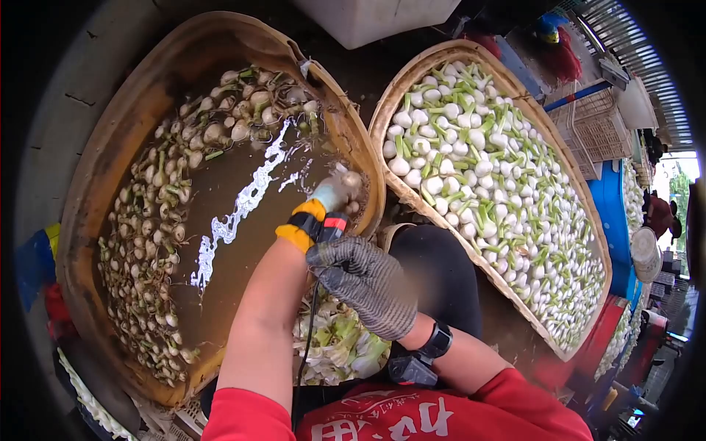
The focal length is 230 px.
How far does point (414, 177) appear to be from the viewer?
538 millimetres

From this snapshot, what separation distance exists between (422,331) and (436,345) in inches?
1.03

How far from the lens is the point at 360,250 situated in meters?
0.22

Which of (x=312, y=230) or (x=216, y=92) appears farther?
(x=216, y=92)

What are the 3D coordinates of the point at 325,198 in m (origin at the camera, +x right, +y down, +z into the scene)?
(-0.058, -0.062, 0.391)

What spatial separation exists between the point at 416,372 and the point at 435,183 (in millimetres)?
450

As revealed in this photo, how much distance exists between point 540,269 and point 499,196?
1.073 ft

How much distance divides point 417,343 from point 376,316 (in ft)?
0.27

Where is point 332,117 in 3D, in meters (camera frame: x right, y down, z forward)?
(-0.058, -0.251, 0.440)

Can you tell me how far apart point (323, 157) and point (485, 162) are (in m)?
0.42

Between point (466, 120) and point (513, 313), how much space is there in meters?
0.94

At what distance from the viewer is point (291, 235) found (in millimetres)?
324

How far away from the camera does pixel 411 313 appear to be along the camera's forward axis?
22.5 centimetres

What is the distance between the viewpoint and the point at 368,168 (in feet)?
1.52

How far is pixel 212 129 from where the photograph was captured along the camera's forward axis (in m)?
0.44

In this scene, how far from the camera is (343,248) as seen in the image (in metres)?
0.22

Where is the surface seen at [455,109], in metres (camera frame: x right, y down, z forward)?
(0.264, -0.344, 0.516)

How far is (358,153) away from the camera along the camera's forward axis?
1.495ft

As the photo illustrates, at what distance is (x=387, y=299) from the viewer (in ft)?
0.68
